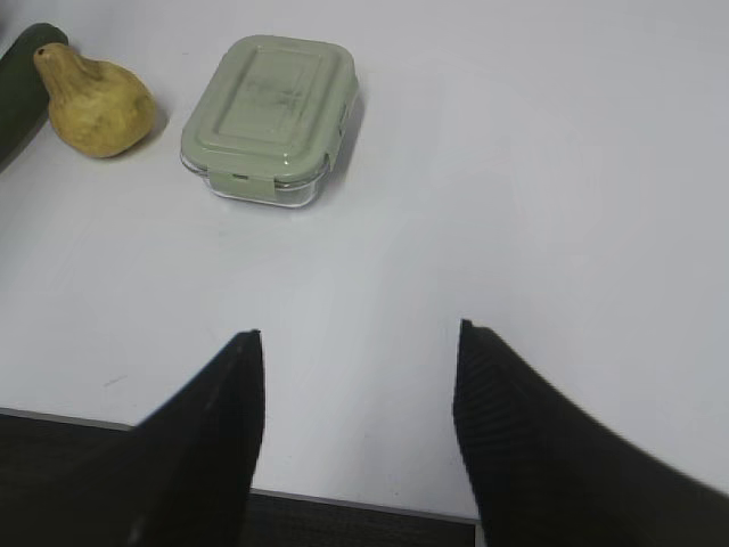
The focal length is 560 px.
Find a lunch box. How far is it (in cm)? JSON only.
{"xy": [271, 117], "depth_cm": 38.7}
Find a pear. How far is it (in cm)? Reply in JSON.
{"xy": [97, 103], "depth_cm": 40.5}
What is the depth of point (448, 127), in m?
0.465
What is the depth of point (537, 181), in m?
0.432
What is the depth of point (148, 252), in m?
0.398
